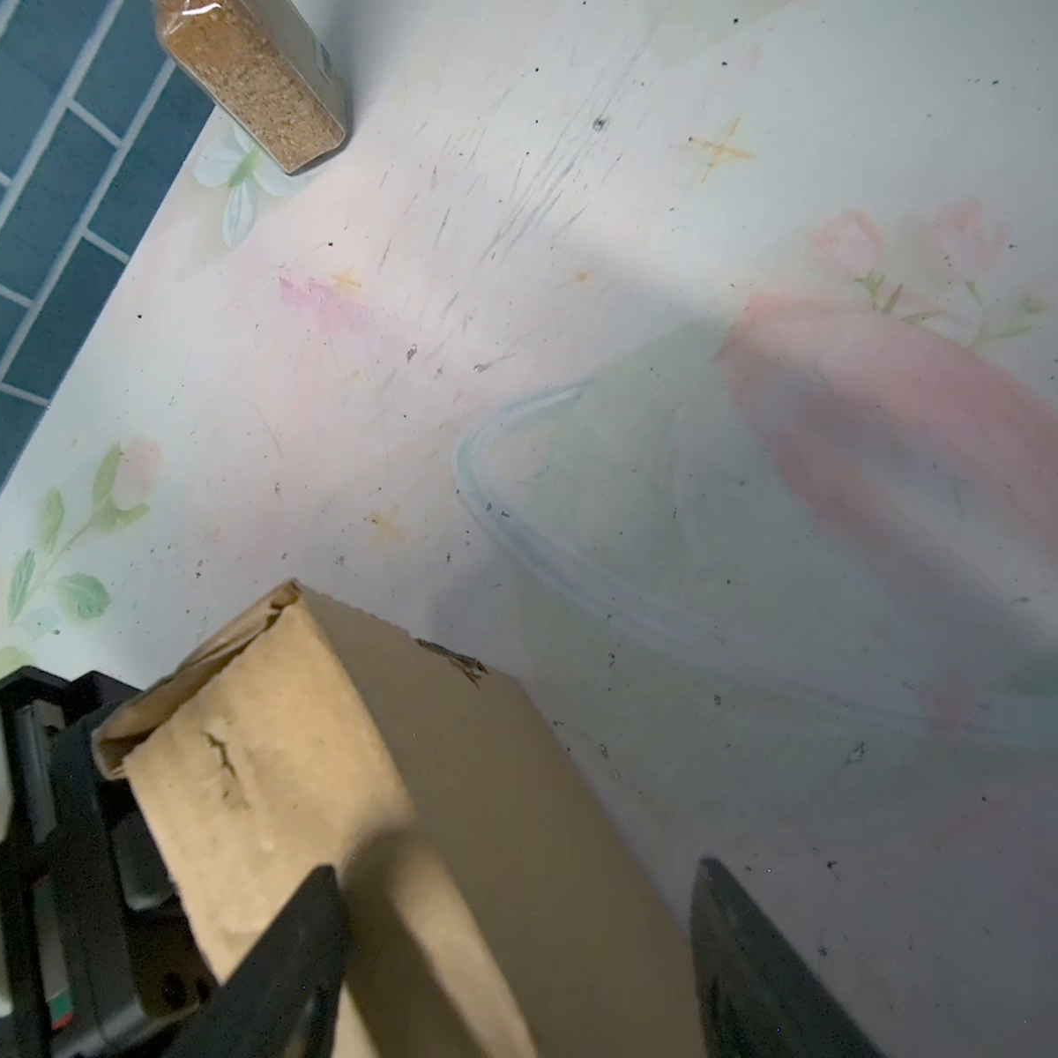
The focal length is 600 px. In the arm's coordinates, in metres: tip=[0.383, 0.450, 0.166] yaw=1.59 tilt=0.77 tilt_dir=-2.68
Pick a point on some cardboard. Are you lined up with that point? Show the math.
Cardboard: at (322, 743)
Spot straight below the gripper: (503, 895)
Offset right in the image ≈ -0.031 m
Offset up in the image ≈ 0.021 m
Image right, in the arm's axes = (cos(yaw), sin(yaw)) = (cos(1.59), sin(1.59)) = (-0.019, 1.000)
Image up, in the arm's axes = (-sin(yaw), cos(yaw)) = (-1.000, -0.019)
Move = offset right × image right + offset up × image up = -0.031 × (-0.019, 1.000) + 0.021 × (-1.000, -0.019) = (-0.020, -0.031) m
Target = tip + move = (0.383, 0.450) + (-0.020, -0.031) = (0.363, 0.419) m
Length of the move = √((-0.020)² + (-0.031)²) = 0.037 m
Lined up (within 0.02 m)? 0.037 ≥ 0.02, so no
